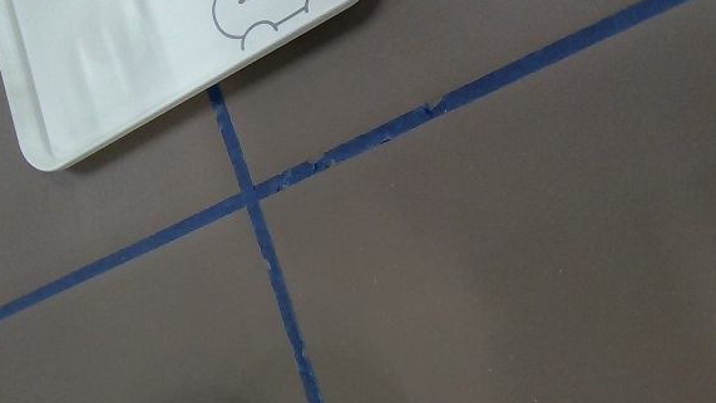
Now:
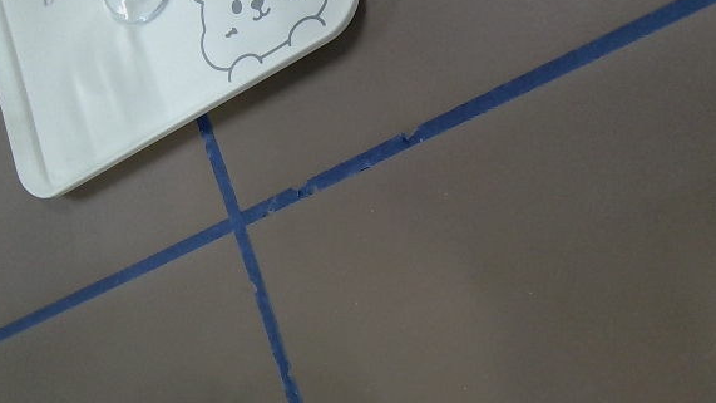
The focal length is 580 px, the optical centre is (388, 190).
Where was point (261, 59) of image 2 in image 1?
[276, 26]
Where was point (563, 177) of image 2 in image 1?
[597, 150]
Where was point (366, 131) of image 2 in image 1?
[387, 101]
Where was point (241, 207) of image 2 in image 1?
[254, 182]
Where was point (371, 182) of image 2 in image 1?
[392, 155]
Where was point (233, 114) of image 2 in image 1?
[246, 85]
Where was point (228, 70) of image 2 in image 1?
[241, 38]
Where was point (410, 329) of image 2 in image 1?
[432, 308]
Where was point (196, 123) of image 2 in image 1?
[206, 94]
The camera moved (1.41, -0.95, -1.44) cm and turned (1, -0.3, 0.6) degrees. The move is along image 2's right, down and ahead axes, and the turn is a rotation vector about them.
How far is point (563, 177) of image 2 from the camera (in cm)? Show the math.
In image 1: (597, 150)
Lens distortion: small
Corrected for the turn = (597, 150) rotated by (-1, 0.3, -0.6) degrees = (600, 158)
Disparity in x = 600 - 563 = 37 px
Pixels from centre = 600 - 388 = 212 px
Depth = (focal length * move right - pixels from centre * move ahead) / disparity = (580 * 1.41 - 212 * (-1.44)) / 37 = (817.8 - (-305.28)) / 37 = 1123.08 / 37 = 30.4 cm
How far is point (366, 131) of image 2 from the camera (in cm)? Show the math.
In image 1: (387, 101)
Lens distortion: small
Corrected for the turn = (387, 101) rotated by (-1, 0.3, -0.6) degrees = (389, 111)
Disparity in x = 389 - 366 = 23 px
Pixels from centre = 389 - 388 = 1 px
Depth = (focal length * move right - pixels from centre * move ahead) / disparity = (580 * 1.41 - 1 * (-1.44)) / 23 = (817.8 - (-1.44)) / 23 = 819.24 / 23 = 35.6 cm
